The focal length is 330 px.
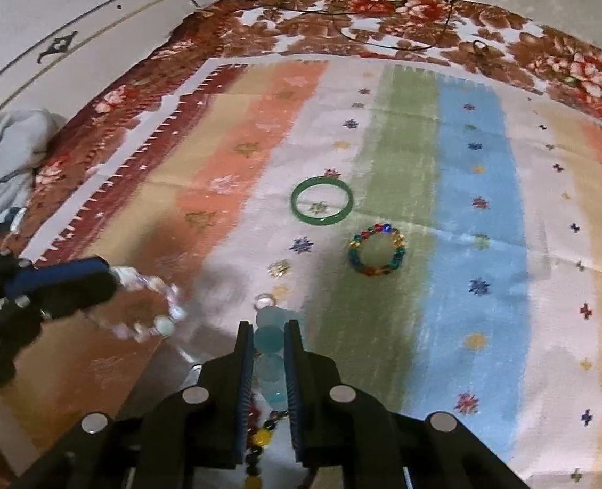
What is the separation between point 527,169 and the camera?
379mm

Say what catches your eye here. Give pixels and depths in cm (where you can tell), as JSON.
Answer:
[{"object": "green bangle", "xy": [322, 202]}, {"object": "striped cloth", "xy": [536, 229], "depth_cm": 32.0}, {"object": "multicoloured beaded bracelet", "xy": [376, 250]}, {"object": "pale blue beaded bracelet", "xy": [270, 341]}]

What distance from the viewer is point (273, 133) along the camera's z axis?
1.561 feet

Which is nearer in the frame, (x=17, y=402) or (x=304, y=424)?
(x=304, y=424)

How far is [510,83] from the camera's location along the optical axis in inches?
20.73

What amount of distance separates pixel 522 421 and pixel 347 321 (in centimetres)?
19.4

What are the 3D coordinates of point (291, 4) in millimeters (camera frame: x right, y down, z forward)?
(-11, -753, 826)

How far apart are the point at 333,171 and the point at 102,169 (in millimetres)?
396

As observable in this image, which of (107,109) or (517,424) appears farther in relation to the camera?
(107,109)

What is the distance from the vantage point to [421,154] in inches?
16.36

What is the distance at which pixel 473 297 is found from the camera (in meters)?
0.287

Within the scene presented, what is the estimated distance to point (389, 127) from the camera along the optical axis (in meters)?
0.458

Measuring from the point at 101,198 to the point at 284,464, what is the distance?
0.446 m

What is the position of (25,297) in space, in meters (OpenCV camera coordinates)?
(-0.120, 0.023, 0.105)

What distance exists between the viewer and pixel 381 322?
287 millimetres

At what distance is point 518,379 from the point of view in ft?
0.752

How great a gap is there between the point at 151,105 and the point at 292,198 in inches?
17.52
